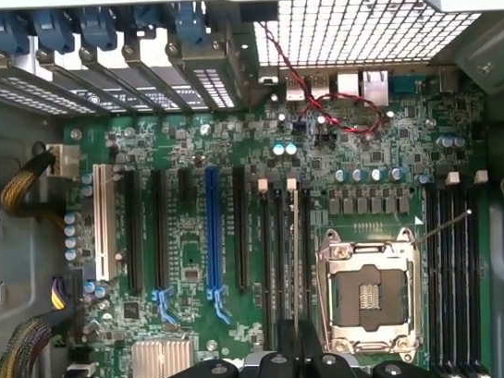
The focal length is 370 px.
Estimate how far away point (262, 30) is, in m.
0.18
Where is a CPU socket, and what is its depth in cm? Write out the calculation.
Position in the image: (368, 293)
Opposite edges: (369, 243), (371, 353)
Apparent size = √((371 - 369)² + (353 - 243)²) = 110 px
Real size ≈ 8.3 cm
Depth = focal length × real size / apparent size = 370 × 8.3 / 110 = 27.9 cm
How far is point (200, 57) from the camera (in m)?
0.17
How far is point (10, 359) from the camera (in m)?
0.20
